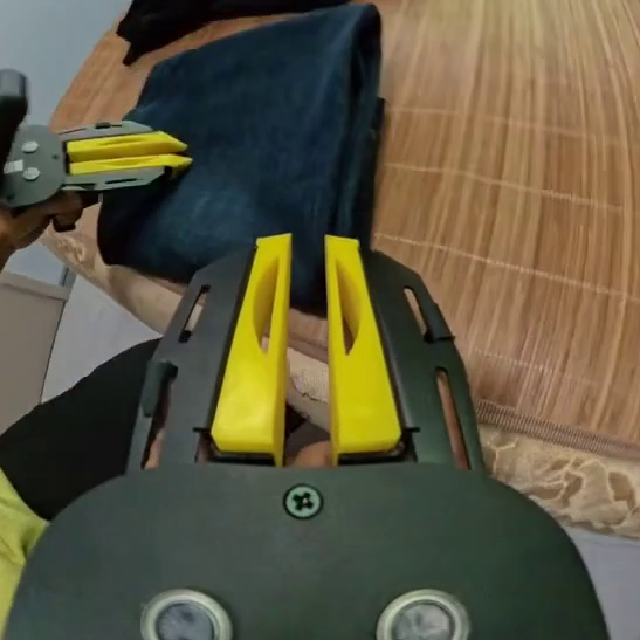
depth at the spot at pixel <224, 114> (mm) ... 369
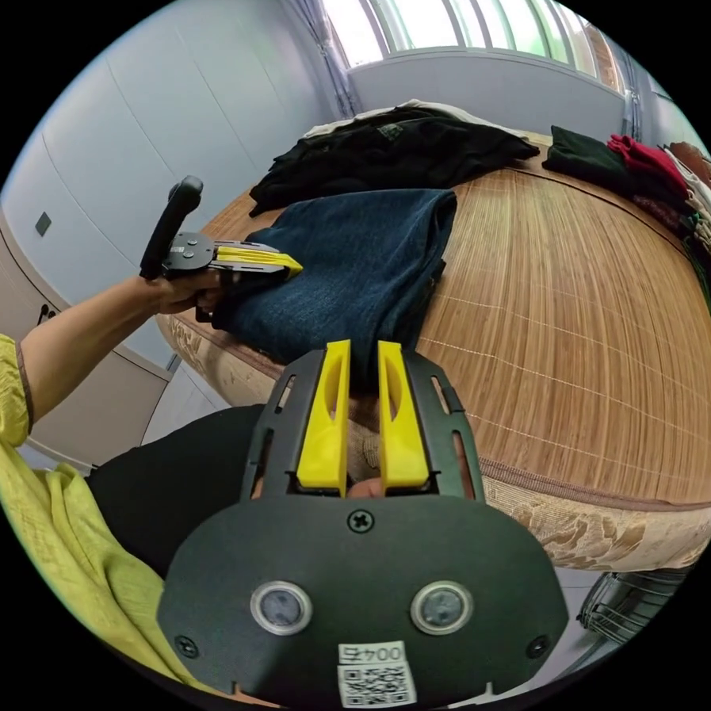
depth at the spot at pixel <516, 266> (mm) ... 330
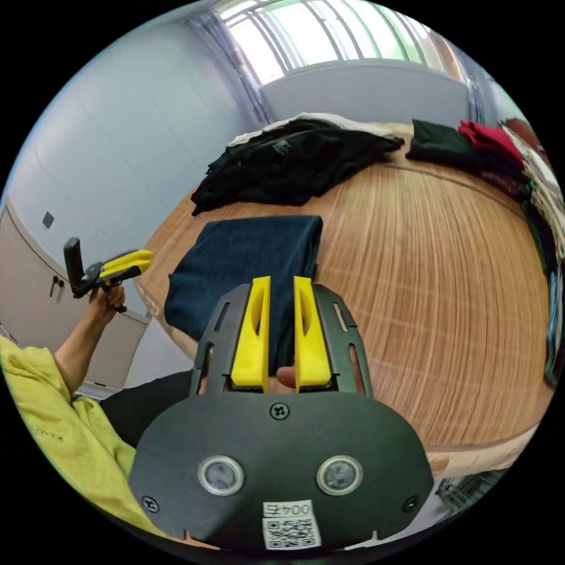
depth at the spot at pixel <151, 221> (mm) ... 1484
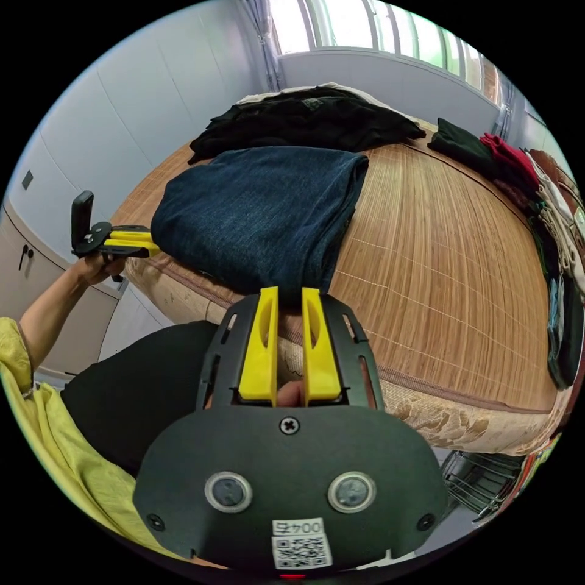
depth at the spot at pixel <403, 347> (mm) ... 241
